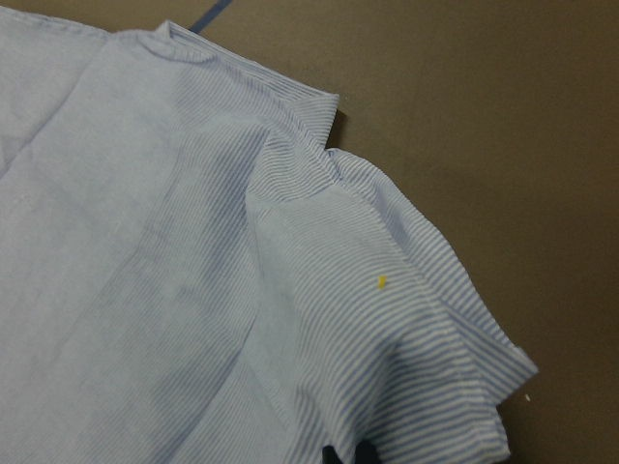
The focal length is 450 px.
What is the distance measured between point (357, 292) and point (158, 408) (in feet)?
0.529

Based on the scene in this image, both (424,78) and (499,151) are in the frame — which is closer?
(499,151)

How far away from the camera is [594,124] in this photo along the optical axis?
25.5 centimetres

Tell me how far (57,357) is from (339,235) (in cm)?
21.7

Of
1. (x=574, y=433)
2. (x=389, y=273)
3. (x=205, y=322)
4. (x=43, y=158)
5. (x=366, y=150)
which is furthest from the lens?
(x=43, y=158)

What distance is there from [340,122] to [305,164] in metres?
0.055

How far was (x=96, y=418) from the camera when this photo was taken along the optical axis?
0.268 meters

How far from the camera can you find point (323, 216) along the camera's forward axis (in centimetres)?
21.9

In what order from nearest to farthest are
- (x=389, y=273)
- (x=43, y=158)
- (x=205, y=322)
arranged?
(x=389, y=273) < (x=205, y=322) < (x=43, y=158)

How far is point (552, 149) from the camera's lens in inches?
10.12

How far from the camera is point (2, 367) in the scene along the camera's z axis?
0.996 feet

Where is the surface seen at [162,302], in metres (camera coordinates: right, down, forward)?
(-0.091, 0.044, 0.273)

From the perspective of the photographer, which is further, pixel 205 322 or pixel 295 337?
pixel 205 322

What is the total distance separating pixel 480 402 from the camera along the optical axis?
0.488 ft

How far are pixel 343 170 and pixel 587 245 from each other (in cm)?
13.7

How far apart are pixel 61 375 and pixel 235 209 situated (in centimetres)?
15.7

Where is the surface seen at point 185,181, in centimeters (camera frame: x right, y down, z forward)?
(-7.9, -3.1, 28.3)

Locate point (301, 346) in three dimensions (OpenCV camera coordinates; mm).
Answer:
(-3, 43, 164)

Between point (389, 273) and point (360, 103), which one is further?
point (360, 103)

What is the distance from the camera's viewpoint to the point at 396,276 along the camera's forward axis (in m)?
0.167

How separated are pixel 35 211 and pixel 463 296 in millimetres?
298

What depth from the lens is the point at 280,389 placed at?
165 millimetres

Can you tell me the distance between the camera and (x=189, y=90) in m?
0.316
